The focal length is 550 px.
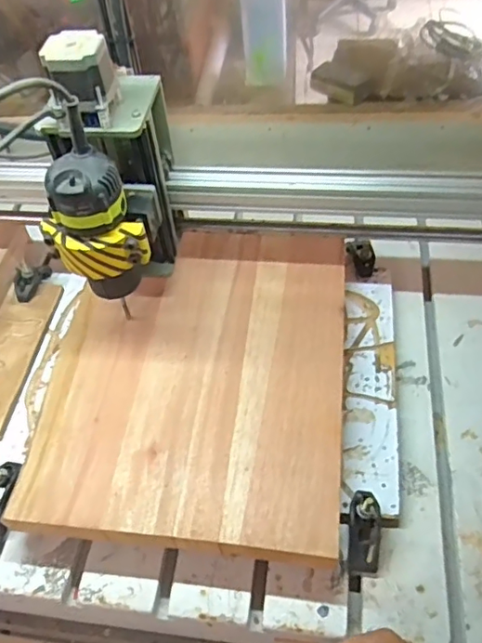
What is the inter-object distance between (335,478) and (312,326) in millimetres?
209

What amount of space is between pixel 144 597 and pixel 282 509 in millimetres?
184

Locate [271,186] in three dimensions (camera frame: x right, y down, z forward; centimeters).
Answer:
(3.8, -16.6, 69.5)

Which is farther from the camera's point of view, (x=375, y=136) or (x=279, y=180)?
(x=375, y=136)

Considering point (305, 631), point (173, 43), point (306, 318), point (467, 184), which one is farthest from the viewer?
point (173, 43)

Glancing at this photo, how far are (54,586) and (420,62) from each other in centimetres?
108.7

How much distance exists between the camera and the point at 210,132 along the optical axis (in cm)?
111.3

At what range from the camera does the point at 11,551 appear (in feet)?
2.053

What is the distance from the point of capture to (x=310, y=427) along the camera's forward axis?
0.635 meters

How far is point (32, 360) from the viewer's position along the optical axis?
776 mm

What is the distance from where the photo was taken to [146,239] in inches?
24.23

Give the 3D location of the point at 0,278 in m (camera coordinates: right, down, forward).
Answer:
(-0.369, -0.066, 0.844)

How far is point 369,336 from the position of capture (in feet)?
2.503

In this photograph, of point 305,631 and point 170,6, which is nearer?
point 305,631

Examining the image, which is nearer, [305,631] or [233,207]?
[305,631]

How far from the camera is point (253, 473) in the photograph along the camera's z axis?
60.6cm

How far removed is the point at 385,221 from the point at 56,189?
394 millimetres

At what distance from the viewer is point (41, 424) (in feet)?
2.188

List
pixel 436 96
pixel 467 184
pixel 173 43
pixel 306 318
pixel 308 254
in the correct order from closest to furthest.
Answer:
1. pixel 467 184
2. pixel 306 318
3. pixel 308 254
4. pixel 436 96
5. pixel 173 43

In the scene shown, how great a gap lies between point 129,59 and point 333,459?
2.436ft

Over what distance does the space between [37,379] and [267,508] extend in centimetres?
37.6

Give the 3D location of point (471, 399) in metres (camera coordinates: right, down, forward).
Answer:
(0.301, 0.102, 0.722)

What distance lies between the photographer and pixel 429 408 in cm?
71.9
